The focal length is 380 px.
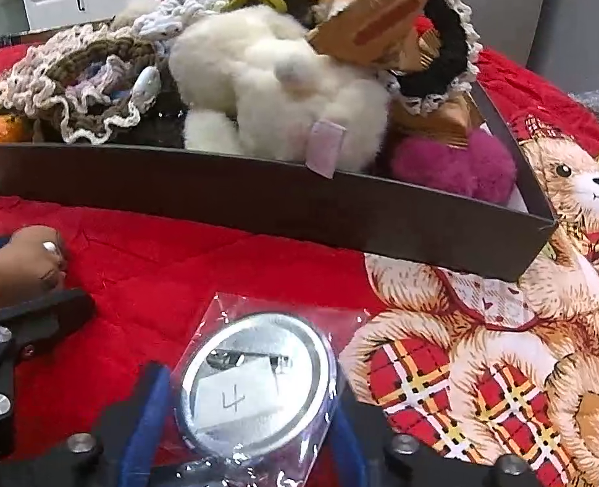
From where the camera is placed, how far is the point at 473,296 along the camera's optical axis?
154 millimetres

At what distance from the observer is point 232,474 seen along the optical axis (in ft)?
0.292

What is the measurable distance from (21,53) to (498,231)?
57.3 centimetres

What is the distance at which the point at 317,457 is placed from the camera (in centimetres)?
9.6

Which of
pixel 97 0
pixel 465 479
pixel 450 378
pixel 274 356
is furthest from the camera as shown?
pixel 97 0

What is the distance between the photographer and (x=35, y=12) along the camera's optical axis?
1.364 m

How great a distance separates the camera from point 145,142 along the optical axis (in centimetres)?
16.8

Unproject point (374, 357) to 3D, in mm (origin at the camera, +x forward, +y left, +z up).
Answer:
(130, -28, -40)

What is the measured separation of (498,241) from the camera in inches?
5.82

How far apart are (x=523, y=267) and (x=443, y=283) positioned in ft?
0.144

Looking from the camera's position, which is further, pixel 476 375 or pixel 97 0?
pixel 97 0

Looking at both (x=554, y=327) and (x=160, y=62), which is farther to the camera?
(x=160, y=62)

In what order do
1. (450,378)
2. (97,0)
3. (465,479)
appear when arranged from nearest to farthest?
(465,479) → (450,378) → (97,0)

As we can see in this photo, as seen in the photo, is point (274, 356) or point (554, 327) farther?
point (554, 327)

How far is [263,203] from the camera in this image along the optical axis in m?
0.154

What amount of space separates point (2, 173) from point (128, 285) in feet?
0.363

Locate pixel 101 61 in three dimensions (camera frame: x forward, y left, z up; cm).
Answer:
(16.6, 10.1, 10.0)

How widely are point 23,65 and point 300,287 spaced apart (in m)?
0.184

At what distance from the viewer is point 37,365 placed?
0.111 metres

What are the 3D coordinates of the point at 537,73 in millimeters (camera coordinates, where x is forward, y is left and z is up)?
(966, -793, 554)

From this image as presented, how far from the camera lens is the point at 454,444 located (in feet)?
0.357

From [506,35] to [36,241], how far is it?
1277 mm
